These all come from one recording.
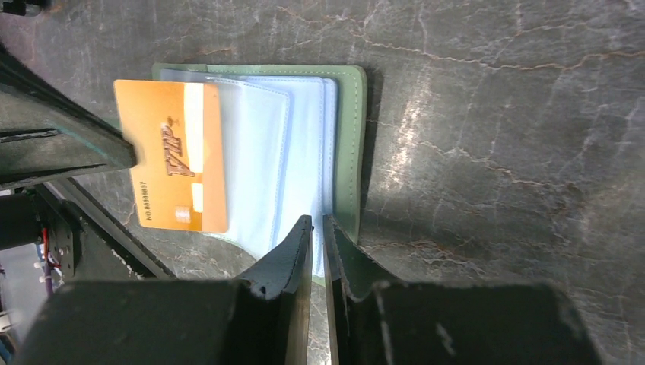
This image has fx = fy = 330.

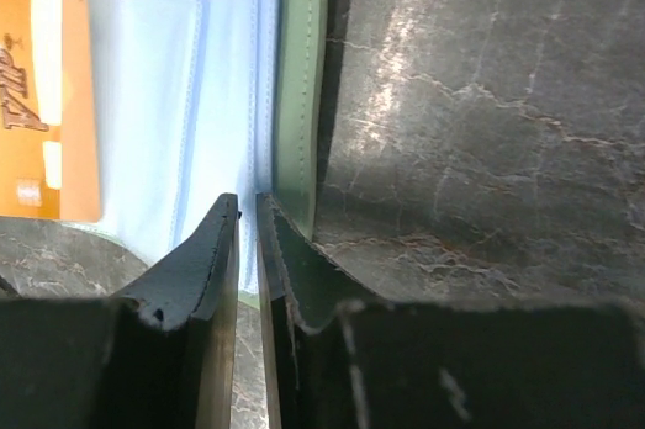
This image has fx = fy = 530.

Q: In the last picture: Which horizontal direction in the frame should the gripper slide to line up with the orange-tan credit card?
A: Left.
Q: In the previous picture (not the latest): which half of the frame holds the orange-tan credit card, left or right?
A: Left.
